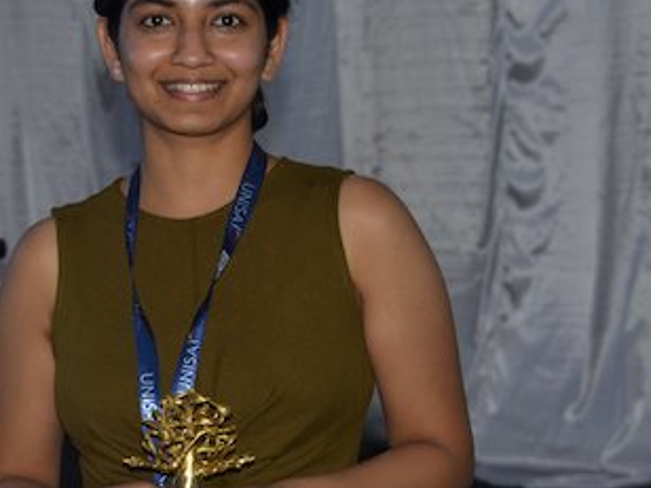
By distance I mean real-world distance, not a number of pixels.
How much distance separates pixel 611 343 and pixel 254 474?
489cm

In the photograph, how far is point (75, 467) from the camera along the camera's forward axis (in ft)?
21.9

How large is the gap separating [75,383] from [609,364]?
4.90 m

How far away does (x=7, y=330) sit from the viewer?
171 centimetres

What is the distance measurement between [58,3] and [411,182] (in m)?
1.90

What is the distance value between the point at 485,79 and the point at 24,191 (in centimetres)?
224

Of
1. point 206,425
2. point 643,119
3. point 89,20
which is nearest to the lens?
point 206,425

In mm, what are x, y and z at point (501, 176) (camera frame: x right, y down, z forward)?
(611, -234, 6578)

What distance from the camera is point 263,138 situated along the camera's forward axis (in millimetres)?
6959

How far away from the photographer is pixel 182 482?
1497mm

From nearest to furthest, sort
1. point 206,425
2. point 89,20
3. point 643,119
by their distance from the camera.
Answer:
point 206,425, point 643,119, point 89,20

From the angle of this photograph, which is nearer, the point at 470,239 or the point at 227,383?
the point at 227,383

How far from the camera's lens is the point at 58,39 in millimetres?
7787

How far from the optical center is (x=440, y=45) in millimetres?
6651

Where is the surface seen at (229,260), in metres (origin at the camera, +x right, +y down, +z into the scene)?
(-0.08, 0.01, 1.62)

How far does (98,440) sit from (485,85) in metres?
5.05

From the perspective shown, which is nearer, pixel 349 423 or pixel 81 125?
pixel 349 423

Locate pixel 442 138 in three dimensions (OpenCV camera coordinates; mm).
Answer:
(412, -372, 6672)

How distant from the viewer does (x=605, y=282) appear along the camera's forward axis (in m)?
6.41

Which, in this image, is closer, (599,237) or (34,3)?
(599,237)

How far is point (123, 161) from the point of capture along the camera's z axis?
767 cm

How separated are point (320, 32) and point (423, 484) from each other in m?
5.37

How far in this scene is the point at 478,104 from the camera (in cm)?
660
